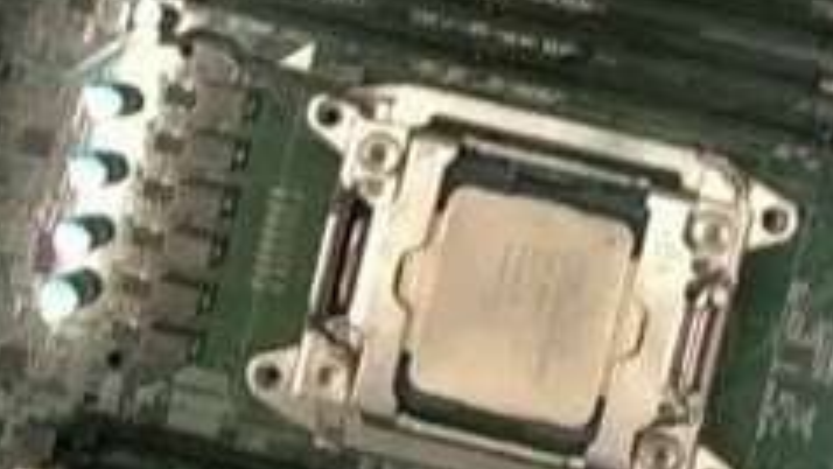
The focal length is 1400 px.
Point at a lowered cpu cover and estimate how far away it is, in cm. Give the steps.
Pixel: (698, 320)
Edge pixels: (321, 253), (723, 349)
Apparent size = √((723 − 321)² + (349 − 253)²) = 413 px
Physical size ≈ 8.4 cm
Distance = focal length × physical size / apparent size = 1400 × 8.4 / 413 = 28.5 cm
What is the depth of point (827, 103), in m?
0.283
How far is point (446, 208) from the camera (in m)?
0.282
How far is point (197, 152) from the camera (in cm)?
28.3
